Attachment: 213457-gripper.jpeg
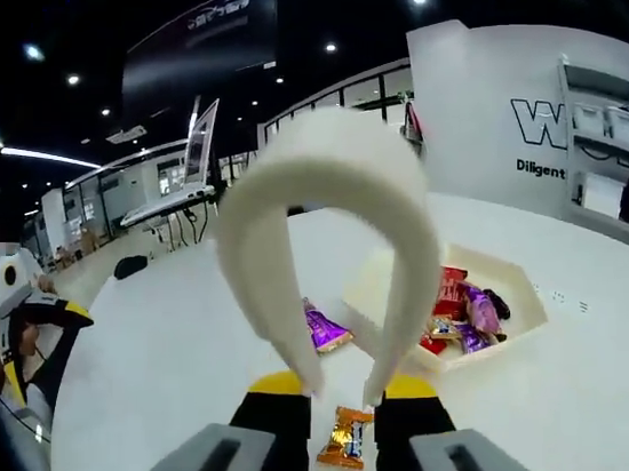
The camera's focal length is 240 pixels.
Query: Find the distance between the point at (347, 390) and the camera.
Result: That's 149 millimeters.
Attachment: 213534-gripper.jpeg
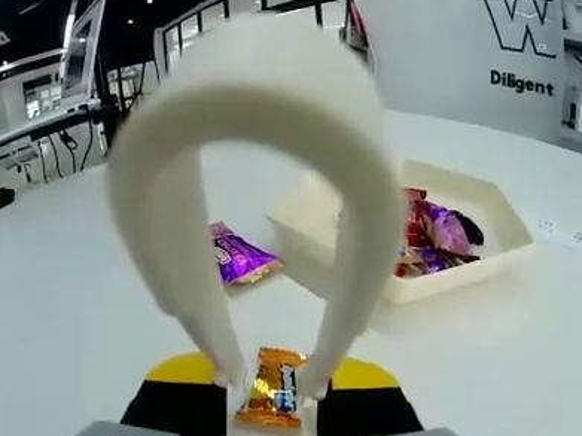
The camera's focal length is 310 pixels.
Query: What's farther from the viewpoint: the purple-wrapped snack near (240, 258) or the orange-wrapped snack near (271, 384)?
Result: The purple-wrapped snack is farther.
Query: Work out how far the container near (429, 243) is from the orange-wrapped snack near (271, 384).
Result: Looks like 150 millimeters.
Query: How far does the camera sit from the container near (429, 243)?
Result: 210 millimeters or so.
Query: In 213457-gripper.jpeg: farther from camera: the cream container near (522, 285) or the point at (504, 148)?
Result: I think the point at (504, 148).
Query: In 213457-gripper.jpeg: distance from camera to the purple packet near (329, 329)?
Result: Looks like 198 millimeters.
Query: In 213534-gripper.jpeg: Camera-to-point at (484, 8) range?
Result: About 1620 millimeters.
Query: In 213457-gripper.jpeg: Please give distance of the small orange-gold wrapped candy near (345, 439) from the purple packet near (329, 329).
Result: approx 104 millimeters
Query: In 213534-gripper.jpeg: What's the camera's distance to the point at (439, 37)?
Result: It's about 1942 millimeters away.
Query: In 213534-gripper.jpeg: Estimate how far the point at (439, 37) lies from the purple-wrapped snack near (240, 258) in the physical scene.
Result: It's about 2541 millimeters.
